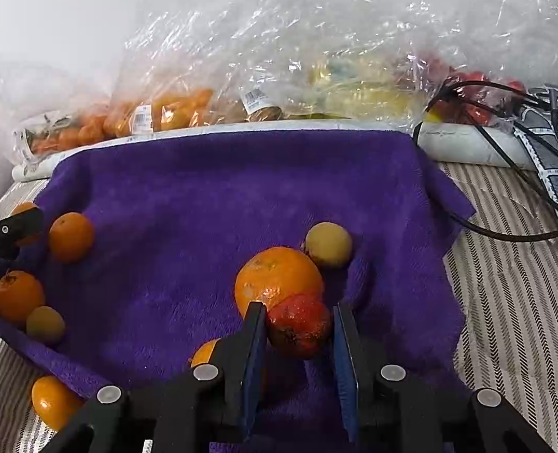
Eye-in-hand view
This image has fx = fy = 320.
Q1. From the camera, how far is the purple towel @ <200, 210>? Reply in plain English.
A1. The distance between the lens and the purple towel @ <200, 210> is 23.6 cm.

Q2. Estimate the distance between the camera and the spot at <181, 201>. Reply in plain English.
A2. From the viewpoint of this photo, the spot at <181, 201> is 24.9 cm away.

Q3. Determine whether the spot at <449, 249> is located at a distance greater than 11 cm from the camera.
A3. yes

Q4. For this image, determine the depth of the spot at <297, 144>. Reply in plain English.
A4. The photo places the spot at <297, 144> at a depth of 23.4 cm.

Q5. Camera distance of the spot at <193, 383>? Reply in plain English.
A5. Measured from the camera, the spot at <193, 383> is 7.3 cm away.

